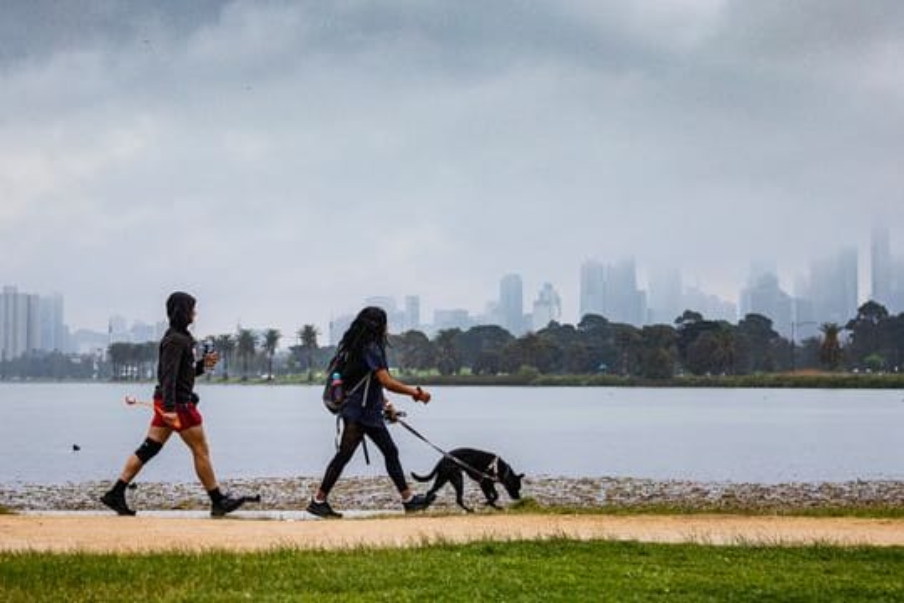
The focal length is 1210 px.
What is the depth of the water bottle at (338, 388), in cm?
1437.5
